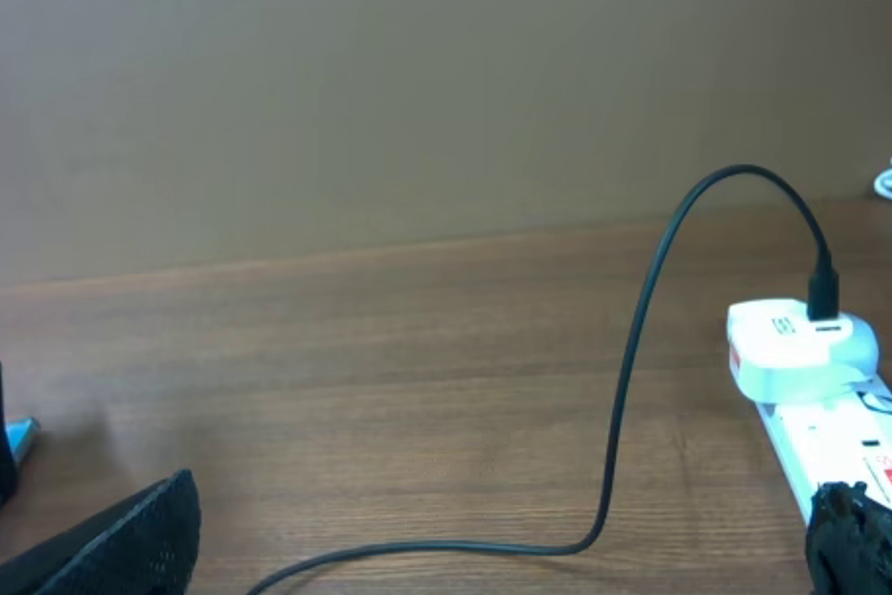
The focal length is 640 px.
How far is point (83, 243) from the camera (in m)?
0.660
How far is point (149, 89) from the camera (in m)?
0.580
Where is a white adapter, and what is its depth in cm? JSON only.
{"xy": [799, 359], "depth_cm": 31.8}
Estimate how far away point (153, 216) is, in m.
0.642
